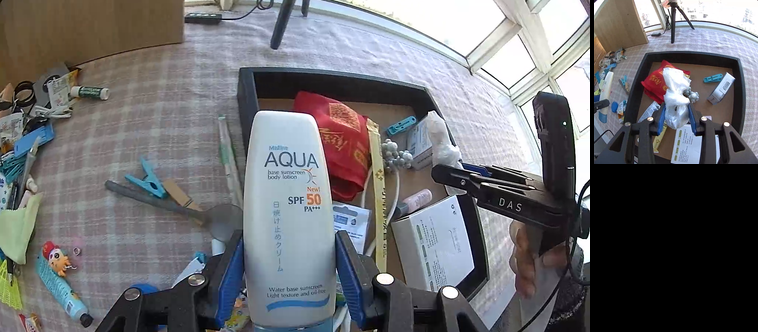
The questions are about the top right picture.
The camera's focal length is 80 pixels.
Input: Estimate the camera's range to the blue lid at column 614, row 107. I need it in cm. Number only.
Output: 24.1
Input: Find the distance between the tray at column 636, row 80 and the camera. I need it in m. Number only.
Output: 0.218
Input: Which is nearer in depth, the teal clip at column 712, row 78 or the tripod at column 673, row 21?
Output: teal clip
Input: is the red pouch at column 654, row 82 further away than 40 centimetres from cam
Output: No
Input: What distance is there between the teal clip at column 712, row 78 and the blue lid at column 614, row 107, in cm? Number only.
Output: 38.0
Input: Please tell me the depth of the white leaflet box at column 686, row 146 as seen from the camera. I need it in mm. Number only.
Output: 128
